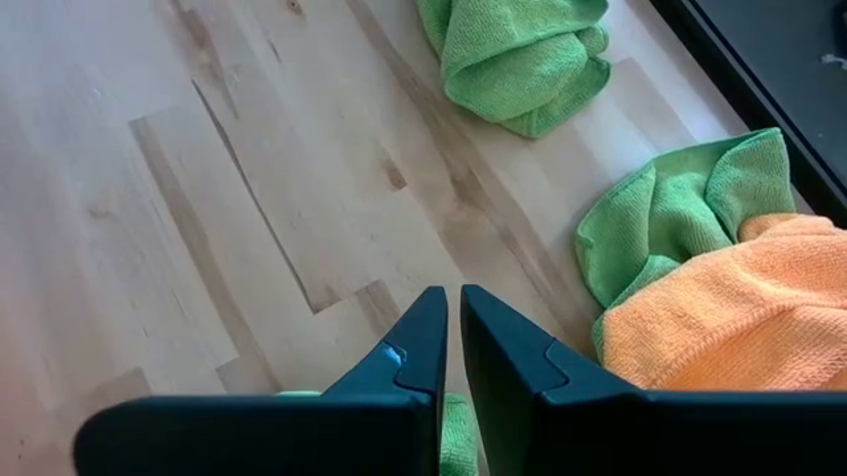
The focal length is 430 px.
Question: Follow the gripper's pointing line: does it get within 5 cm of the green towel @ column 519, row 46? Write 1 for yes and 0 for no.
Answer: 0

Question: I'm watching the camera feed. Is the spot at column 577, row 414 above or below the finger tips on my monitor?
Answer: below

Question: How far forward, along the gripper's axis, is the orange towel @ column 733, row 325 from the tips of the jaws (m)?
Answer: 0.081 m

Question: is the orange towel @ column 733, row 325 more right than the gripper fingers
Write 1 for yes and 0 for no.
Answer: 1

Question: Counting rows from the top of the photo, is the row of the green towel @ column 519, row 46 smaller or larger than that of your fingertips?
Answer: smaller

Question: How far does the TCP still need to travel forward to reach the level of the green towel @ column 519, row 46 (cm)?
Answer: 20.1 cm

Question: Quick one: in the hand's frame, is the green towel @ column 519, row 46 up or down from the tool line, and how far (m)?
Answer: up: 0.073 m

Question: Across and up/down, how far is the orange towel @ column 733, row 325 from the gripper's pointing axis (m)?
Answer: right: 0.140 m, down: 0.057 m

